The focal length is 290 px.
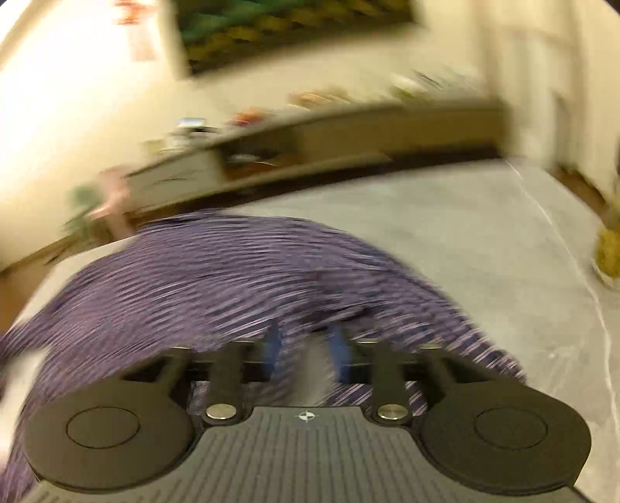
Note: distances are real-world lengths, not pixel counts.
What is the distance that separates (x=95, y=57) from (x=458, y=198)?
2.389 meters

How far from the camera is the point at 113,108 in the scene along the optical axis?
61.81 inches

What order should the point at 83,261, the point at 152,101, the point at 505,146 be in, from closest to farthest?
1. the point at 83,261
2. the point at 505,146
3. the point at 152,101

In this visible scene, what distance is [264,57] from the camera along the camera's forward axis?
1.380 m

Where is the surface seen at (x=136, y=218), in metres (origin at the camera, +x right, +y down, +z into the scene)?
(-1.353, -0.333, 2.070)

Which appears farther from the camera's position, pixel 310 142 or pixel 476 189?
pixel 310 142

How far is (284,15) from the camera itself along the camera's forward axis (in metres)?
1.150

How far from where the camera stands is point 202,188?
1593 millimetres

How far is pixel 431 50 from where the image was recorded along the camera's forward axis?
1.231m

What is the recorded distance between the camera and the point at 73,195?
1973mm

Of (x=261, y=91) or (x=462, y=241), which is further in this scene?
(x=261, y=91)

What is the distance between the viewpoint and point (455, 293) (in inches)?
10.99

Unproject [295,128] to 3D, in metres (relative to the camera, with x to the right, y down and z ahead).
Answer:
(-0.042, -0.650, 1.342)

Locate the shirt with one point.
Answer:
(233, 279)

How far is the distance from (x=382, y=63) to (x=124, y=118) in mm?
1756

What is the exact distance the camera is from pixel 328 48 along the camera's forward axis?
4.332ft

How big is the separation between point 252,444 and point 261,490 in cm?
1.0

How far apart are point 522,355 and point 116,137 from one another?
2.420 m
